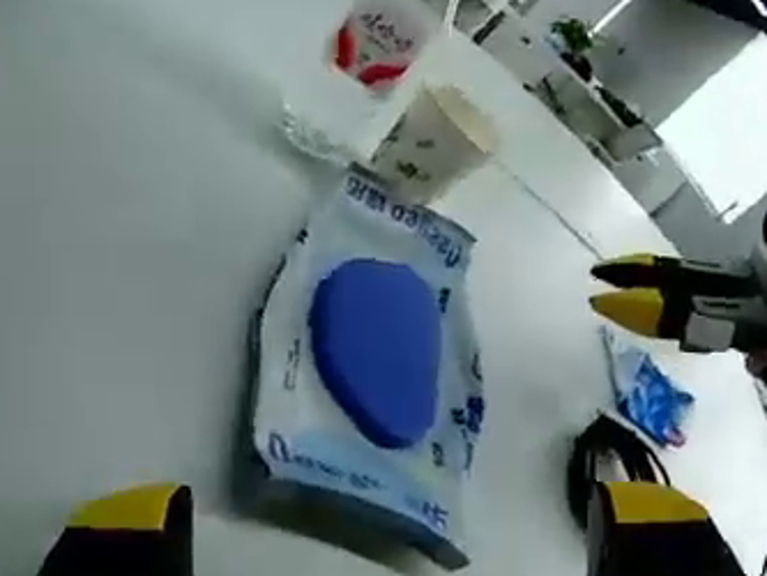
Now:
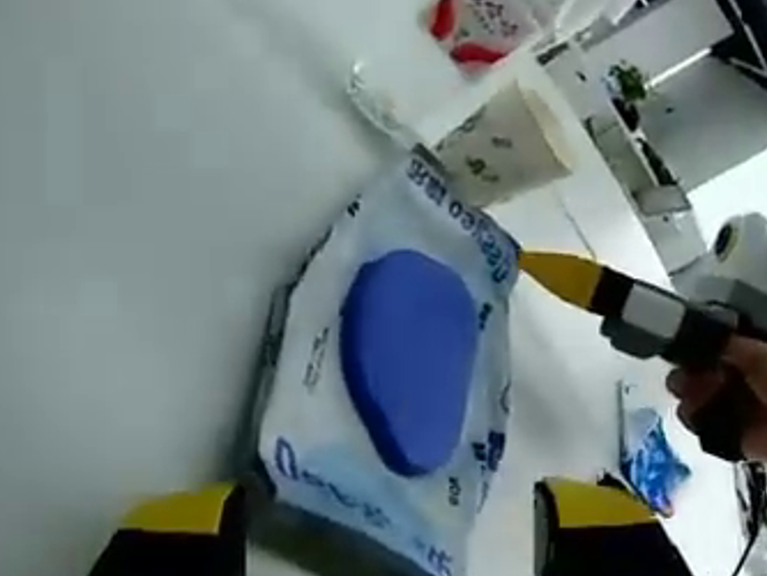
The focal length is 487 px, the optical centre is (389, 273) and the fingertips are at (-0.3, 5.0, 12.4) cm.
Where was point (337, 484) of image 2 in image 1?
[326, 462]
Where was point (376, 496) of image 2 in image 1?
[363, 467]
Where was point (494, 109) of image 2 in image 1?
[412, 115]
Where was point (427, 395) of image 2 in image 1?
[400, 376]
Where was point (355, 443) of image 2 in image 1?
[339, 426]
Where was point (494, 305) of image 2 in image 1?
[451, 288]
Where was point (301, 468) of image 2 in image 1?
[292, 453]
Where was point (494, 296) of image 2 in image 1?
[449, 280]
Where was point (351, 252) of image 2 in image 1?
[306, 274]
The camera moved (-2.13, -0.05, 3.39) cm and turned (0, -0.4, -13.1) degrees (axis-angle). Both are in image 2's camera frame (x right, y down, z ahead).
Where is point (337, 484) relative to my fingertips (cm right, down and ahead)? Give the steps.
Match in image 1: (326, 462)
Lens distortion: too large to triangulate
Depth ≈ 13.3 cm
Right of the camera ≈ -1.5 cm
Down from the camera ≈ 6.2 cm
From the fingertips = (right, down, depth) - fingertips = (-1.5, 6.2, 13.3) - (-0.3, 5.0, 12.4) = (-1.2, 1.2, 0.9) cm
Would closing now pinch that exact spot? maybe
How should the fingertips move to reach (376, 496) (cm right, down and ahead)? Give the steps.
Match in image 1: (363, 467)
Lens distortion: noticeable, but triangulation still works here
Corrected for the turn = (363, 467) rotated by (0, 0.4, 13.1) degrees = (323, 456)
Shift in x = 323 - 376 = -53 px
Pixels from centre = 323 - 389 = -66 px
Depth = (focal length × move right - pixels from centre × move ahead) / shift = (487 × (-2.13) - (-66) × 3.39) / (-53) = (-1037.31 - (-223.74)) / (-53) = -813.57 / (-53) = 15.4 cm
Right of the camera ≈ -0.5 cm
Down from the camera ≈ 7.6 cm
From the fingertips = (right, down, depth) - fingertips = (-0.5, 7.6, 15.4) - (-0.3, 5.0, 12.4) = (-0.2, 2.6, 3.0) cm
Would closing now pinch that exact spot? no
